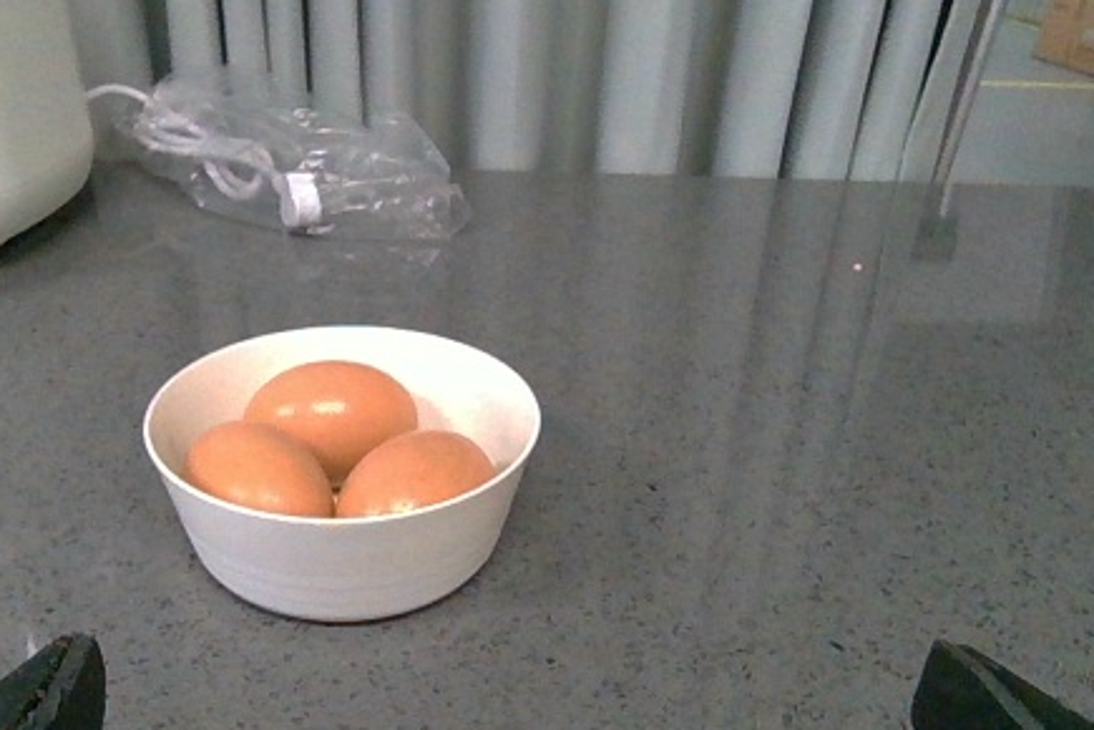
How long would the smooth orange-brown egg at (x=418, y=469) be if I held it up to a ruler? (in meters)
0.04 metres
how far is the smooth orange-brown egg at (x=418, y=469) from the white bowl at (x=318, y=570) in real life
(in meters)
0.04 metres
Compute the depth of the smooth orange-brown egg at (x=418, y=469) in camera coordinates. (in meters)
0.28 metres
